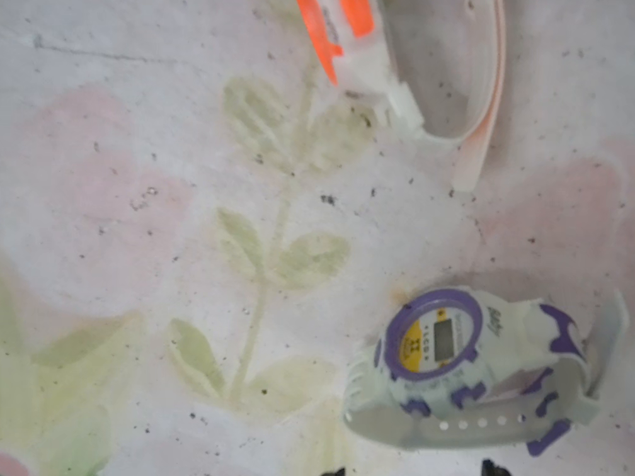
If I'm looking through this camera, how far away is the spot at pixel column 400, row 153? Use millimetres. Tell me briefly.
109mm or so.
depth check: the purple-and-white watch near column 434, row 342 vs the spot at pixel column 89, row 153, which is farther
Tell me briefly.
The farther one is the spot at pixel column 89, row 153.
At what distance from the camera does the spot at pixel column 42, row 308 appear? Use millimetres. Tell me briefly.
Estimated at 153mm.
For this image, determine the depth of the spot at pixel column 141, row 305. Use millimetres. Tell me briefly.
Depth: 143mm.
